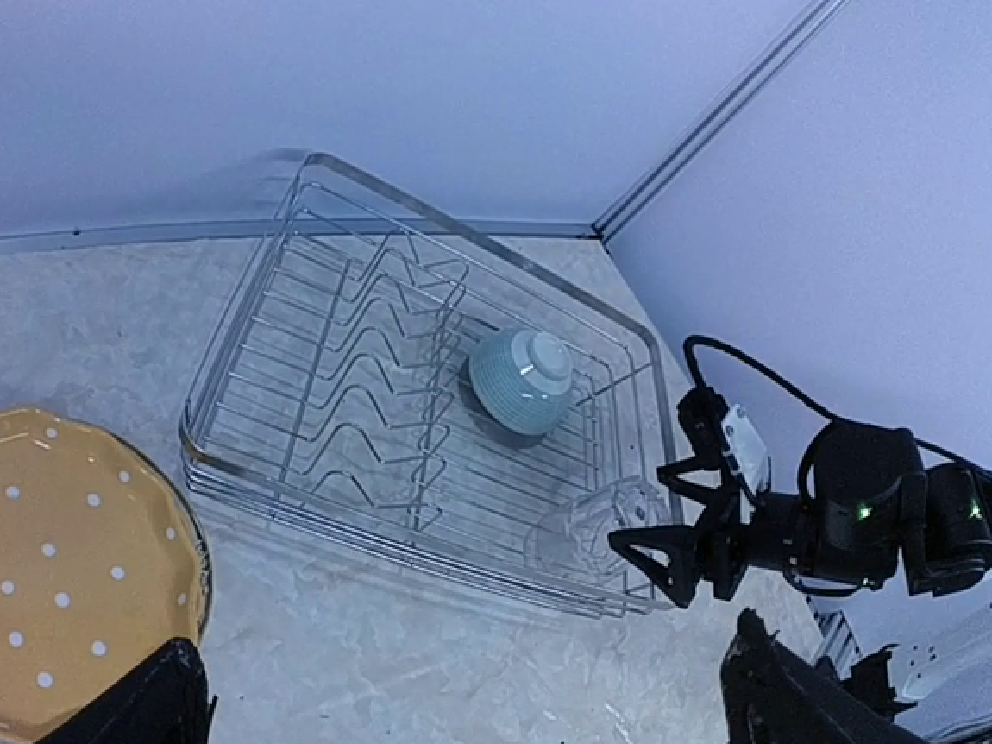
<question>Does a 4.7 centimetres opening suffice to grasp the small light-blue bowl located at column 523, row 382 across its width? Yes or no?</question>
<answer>No</answer>
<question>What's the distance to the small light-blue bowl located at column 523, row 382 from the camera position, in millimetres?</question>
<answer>About 543 millimetres</answer>
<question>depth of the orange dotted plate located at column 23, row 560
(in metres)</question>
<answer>About 0.260 metres</answer>
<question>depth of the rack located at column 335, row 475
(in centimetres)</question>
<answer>About 47.0 centimetres</answer>
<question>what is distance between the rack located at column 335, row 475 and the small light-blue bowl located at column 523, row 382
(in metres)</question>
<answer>About 0.186 metres</answer>
